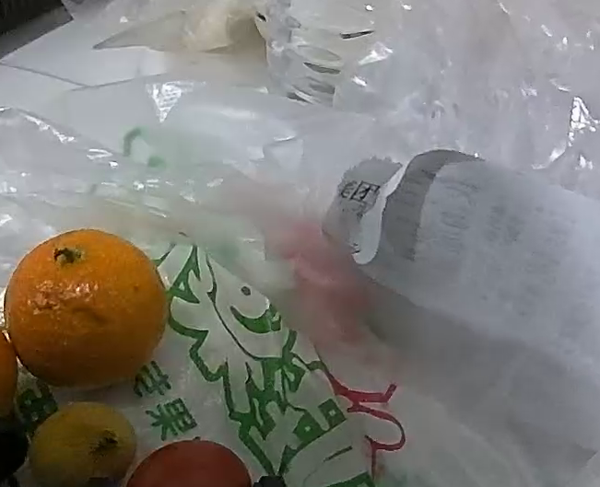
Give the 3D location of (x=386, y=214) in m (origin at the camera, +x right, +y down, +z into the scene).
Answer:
(0.016, -0.006, 0.102)

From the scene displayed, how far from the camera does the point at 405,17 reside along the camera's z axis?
0.14m

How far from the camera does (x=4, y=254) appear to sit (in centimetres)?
15.8

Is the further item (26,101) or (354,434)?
(26,101)

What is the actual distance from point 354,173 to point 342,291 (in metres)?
0.04

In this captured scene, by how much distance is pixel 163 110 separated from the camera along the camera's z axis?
0.14m

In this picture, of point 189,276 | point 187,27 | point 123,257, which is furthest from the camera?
point 187,27

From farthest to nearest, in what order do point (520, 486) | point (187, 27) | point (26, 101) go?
point (187, 27) > point (26, 101) > point (520, 486)

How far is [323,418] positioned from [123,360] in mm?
52

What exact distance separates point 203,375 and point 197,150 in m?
0.06

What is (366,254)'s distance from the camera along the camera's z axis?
10.2 cm

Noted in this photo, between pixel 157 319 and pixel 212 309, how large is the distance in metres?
0.02

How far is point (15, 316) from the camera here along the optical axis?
0.423 ft

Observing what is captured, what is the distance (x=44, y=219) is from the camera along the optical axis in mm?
163

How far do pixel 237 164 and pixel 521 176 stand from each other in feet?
0.20

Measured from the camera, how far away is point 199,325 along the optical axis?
6.13 inches

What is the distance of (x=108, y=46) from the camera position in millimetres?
367

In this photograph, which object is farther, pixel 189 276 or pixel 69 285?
pixel 189 276

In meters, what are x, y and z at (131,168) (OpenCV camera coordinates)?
(-0.049, -0.023, 0.164)

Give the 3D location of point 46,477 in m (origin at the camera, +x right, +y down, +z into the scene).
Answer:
(-0.056, 0.052, 0.109)

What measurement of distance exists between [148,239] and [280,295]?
45 mm

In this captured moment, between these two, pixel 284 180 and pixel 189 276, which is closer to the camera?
pixel 284 180

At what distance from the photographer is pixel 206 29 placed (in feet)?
1.10
